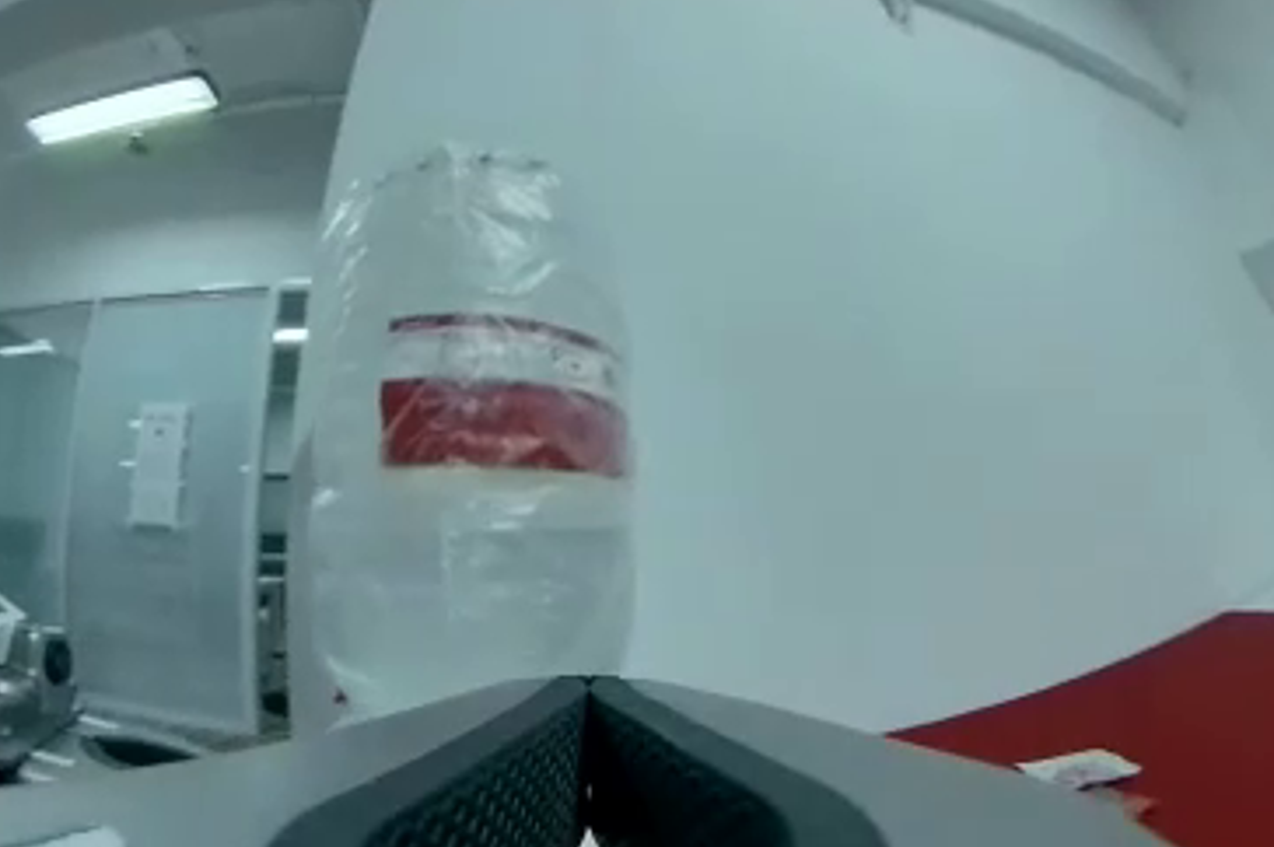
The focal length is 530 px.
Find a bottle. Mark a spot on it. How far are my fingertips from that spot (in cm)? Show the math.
Where the fingertips would meet: pixel (561, 655), depth ≈ 10.7 cm
Bottle: pixel (470, 414), depth ≈ 30.3 cm
Ahead = object depth - fingertip depth = 30.3 - 10.7 = 19.6 cm
Right of the fingertips ≈ -6.5 cm
Down from the fingertips ≈ -4.8 cm
Total distance = sqrt(ahead^2 + right^2 + down^2) = sqrt(19.6^2 + (-6.5)^2 + (-4.8)^2) = 21.2 cm
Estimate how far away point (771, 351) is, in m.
0.616
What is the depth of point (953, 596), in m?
0.570
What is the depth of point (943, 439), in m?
0.610
